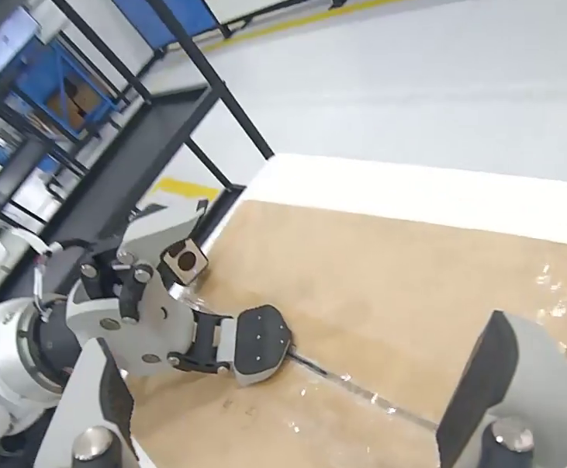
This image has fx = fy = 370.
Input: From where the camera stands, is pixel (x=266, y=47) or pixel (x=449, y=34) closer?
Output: Pixel (x=449, y=34)
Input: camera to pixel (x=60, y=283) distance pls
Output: Around 0.69 metres
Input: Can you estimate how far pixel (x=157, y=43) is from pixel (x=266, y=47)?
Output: Around 1.29 metres
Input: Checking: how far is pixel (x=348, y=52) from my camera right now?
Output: Around 2.17 metres
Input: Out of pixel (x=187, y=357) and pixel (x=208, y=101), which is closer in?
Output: Pixel (x=187, y=357)
